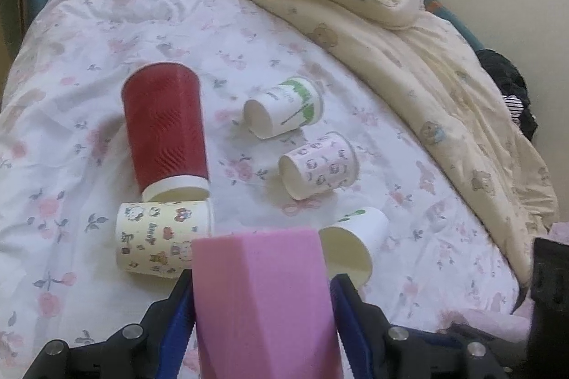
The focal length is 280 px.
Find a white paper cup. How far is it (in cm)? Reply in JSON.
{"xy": [325, 164], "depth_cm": 28.5}
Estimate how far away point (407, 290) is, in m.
0.316
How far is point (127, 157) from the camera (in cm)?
25.1
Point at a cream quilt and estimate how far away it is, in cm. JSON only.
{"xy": [370, 22], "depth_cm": 51.0}
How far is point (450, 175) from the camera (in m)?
0.457
